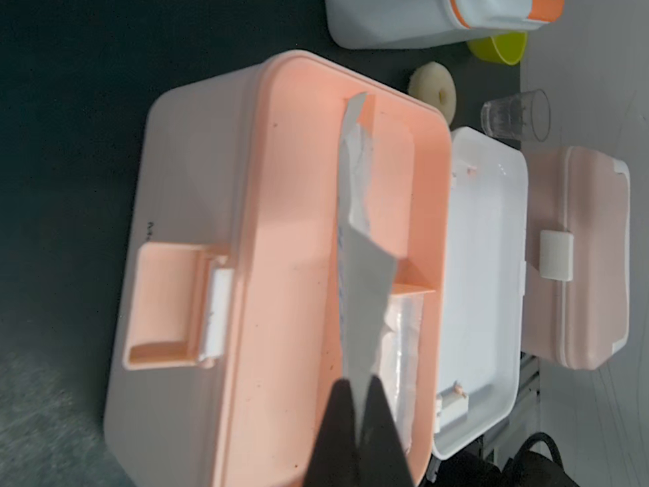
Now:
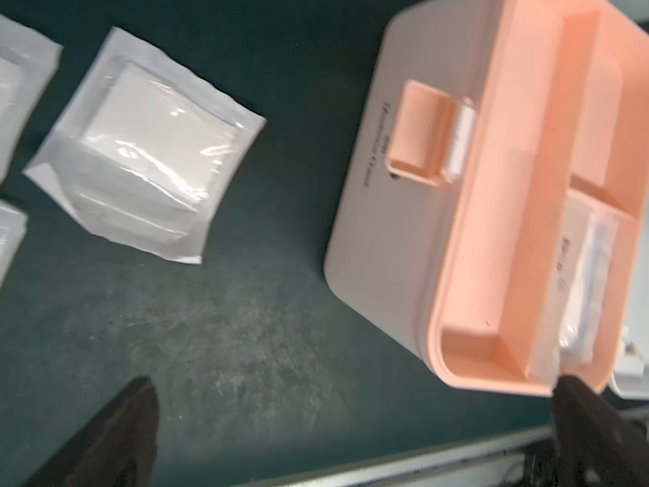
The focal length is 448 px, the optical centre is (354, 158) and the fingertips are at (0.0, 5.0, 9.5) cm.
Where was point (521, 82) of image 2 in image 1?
[293, 197]
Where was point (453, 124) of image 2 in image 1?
[208, 292]
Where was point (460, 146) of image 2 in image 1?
[218, 321]
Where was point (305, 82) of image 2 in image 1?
[36, 210]
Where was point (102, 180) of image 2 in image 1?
out of view
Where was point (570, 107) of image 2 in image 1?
[357, 201]
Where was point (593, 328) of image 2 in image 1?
[410, 410]
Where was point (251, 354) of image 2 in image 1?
out of view
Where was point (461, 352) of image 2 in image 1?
out of view
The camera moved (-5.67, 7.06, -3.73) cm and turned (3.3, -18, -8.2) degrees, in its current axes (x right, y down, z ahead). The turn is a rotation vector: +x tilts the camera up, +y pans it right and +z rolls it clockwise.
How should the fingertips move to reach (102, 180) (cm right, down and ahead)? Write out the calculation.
In image 1: out of view, so can't triangulate
Depth ≈ 25.3 cm
Right of the camera = (x − centre x) × depth / focal length = (102 − 354) × 25.3 / 448 = -14.2 cm
Down from the camera = (y − centre y) × depth / focal length = (180 − 158) × 25.3 / 448 = 1.2 cm
From the fingertips = (right, down, depth) − fingertips = (-14.2, 1.2, 25.3) − (0.0, 5.0, 9.5) = (-14.2, -3.8, 15.8) cm
Between the fingers? no
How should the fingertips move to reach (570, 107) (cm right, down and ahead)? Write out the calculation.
In image 1: (357, 201)
Lens distortion: small
Corrected for the turn = (357, 201) rotated by (-3.3, 18, 8.2) degrees = (494, 241)
Shift in y = 241 − 107 = 134 px
Pixels from centre = 241 − 158 = 83 px
Depth = (focal length × move down − pixels from centre × move ahead) / shift = (448 × 7.06 − 83 × (-3.73)) / 134 = (3162.88 − (-309.59)) / 134 = 3472.47 / 134 = 25.9 cm
Right of the camera = (x − centre x) × depth / focal length = (570 − 354) × 25.9 / 448 = 12.5 cm
Down from the camera = (y − centre y) × depth / focal length = (107 − 158) × 25.9 / 448 = -2.9 cm
From the fingertips = (right, down, depth) − fingertips = (12.5, -2.9, 25.9) − (0.0, 5.0, 9.5) = (12.5, -7.9, 16.4) cm
Between the fingers? no
